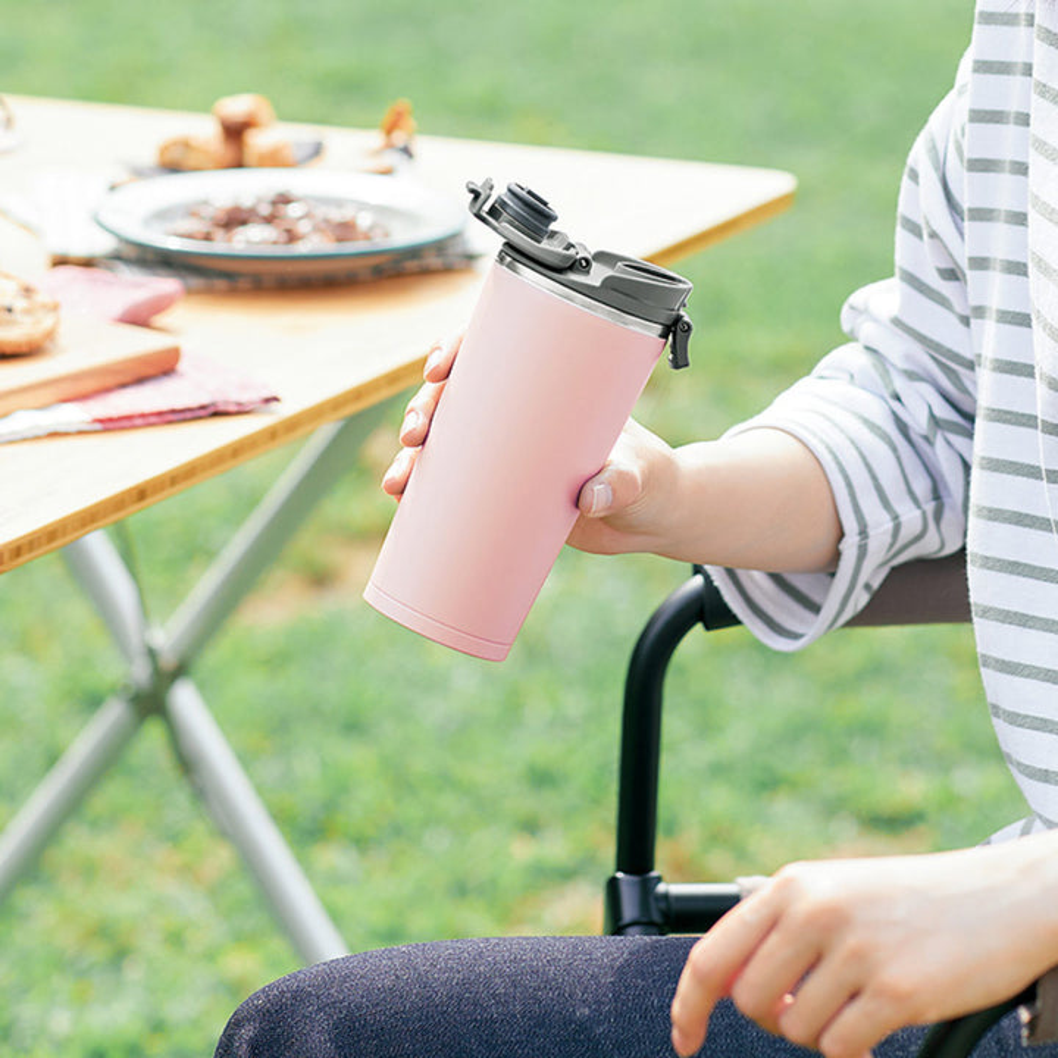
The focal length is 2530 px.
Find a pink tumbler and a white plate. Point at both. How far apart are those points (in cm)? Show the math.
Pink tumbler: pixel (523, 428), depth ~ 108.2 cm
White plate: pixel (325, 187), depth ~ 159.7 cm
Gap in the image plane ~ 21.4 cm
Depth gap = 159.7 - 108.2 = 51.5 cm
Total distance = sqrt(gap in the image plane**2 + depth gap**2) = sqrt(21.4**2 + 51.5**2) = 55.8 cm
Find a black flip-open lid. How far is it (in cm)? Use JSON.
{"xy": [585, 265], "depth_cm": 105.4}
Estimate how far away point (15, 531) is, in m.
1.114
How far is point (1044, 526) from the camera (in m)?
1.187
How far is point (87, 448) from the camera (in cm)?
120.5
